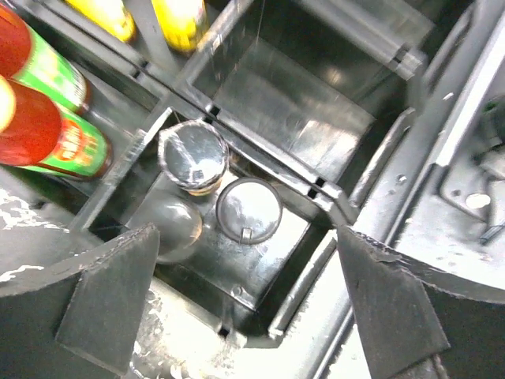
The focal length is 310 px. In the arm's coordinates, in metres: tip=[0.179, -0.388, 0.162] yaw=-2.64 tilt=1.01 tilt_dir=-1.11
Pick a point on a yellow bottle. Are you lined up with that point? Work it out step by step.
Yellow bottle: pixel (109, 13)
Spot straight below the gripper: (246, 233)
Gap right in the picture ~ -0.113 m
Gap up in the picture ~ 0.177 m
Picture right, in the arm's axes = (cos(yaw), sin(yaw)) = (cos(-2.64), sin(-2.64)) = (-0.877, -0.481)
Picture up, in the arm's axes = (-sin(yaw), cos(yaw)) = (0.481, -0.877)
Move = gap right * picture right + gap up * picture up = -0.113 * (-0.877, -0.481) + 0.177 * (0.481, -0.877) = (0.184, -0.101) m
Goal = tip + move = (0.179, -0.388) + (0.184, -0.101) = (0.363, -0.489) m
Distance to move = sqrt(0.184**2 + (-0.101)**2) = 0.210 m
Lined up (within 0.02 m)? 0.210 >= 0.02, so no
